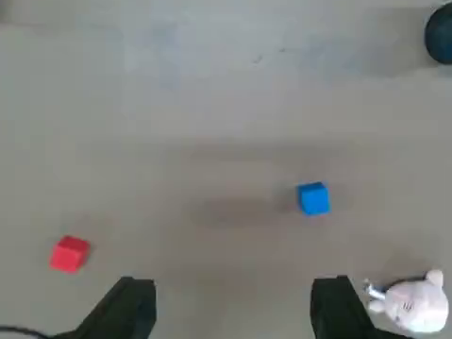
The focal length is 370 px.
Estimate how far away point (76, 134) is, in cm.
49.5
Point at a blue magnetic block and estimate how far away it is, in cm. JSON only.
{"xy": [314, 202], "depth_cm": 50.7}
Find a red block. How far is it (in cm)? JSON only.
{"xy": [71, 252], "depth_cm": 49.6}
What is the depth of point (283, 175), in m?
0.53
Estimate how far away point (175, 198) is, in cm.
52.6
